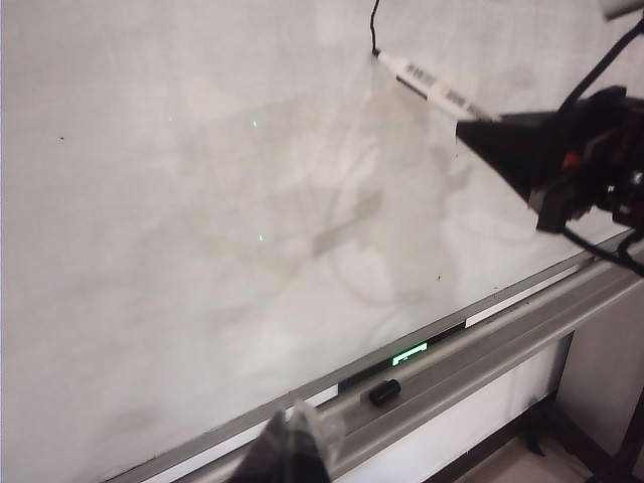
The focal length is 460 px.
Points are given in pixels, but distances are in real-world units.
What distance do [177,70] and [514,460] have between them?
63.59 inches

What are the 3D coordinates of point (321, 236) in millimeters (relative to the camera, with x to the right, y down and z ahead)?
(-7, -5, 371)

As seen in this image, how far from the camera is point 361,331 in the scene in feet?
1.481

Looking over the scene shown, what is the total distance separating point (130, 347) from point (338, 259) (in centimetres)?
17.3

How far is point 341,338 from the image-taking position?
1.438 ft

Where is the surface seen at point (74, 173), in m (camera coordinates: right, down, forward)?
(-0.141, -0.038, 0.253)

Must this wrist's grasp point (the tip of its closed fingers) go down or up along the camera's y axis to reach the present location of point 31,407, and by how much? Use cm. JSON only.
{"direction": "down", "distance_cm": 6.7}

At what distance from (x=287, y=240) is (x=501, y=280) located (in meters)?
0.325

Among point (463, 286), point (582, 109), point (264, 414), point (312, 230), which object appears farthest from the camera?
point (463, 286)

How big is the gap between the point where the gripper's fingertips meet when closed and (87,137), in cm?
21.8

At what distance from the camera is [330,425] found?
0.439m

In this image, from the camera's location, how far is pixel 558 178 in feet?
0.716

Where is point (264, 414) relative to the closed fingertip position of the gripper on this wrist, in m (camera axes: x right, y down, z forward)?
(-0.051, 0.117, 0.320)

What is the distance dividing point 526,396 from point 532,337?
3.568 ft

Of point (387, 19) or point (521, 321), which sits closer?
point (387, 19)

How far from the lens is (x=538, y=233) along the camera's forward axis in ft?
1.857

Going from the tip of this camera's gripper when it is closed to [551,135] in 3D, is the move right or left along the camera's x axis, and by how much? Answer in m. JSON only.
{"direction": "right", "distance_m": 0.121}

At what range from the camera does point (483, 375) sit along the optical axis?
1.612ft

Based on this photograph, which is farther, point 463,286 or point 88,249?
point 463,286

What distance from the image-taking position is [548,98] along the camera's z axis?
46.3cm

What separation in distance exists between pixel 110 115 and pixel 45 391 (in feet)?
0.598

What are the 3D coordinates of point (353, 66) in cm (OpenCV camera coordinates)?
(1.6, -12.4, 32.3)

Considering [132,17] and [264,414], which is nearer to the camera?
[132,17]

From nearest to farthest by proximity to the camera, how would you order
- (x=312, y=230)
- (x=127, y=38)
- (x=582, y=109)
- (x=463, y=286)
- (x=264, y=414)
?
(x=582, y=109) → (x=127, y=38) → (x=312, y=230) → (x=264, y=414) → (x=463, y=286)

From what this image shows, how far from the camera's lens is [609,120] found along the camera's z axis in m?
0.230

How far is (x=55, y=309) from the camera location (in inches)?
10.90

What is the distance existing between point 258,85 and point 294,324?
0.201 meters
